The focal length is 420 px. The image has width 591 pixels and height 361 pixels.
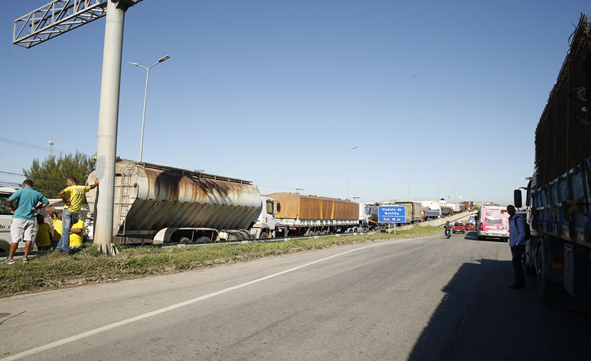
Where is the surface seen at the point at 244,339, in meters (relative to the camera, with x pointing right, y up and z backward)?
(-0.60, -1.89, -4.95)

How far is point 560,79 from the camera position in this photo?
23.8 ft

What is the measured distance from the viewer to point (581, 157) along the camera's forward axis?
5633mm

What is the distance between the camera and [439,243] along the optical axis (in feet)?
85.7

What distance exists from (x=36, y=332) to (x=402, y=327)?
4670 millimetres

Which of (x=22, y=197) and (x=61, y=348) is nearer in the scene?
(x=61, y=348)

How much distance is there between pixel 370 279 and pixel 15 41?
15.0 metres

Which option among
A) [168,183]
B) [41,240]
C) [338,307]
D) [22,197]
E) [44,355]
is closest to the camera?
[44,355]

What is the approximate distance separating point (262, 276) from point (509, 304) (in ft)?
17.2

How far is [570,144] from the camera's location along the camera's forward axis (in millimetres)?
6434

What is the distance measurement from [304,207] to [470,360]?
26.1 m

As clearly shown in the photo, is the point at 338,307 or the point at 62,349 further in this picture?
the point at 338,307

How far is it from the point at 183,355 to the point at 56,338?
1.71m

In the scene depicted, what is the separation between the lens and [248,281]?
9172 millimetres

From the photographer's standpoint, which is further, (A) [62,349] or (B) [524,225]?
(B) [524,225]

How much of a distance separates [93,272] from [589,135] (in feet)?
30.5

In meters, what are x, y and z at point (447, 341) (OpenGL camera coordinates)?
(1.88, -1.99, -5.15)

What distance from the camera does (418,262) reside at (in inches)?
544

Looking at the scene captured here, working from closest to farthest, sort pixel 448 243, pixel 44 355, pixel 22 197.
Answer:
pixel 44 355 < pixel 22 197 < pixel 448 243

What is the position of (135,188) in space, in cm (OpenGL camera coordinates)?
(-546, -26, -1423)

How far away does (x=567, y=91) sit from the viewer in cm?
656

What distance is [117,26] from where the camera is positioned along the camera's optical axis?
11.9 metres

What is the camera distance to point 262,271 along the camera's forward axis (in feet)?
35.7
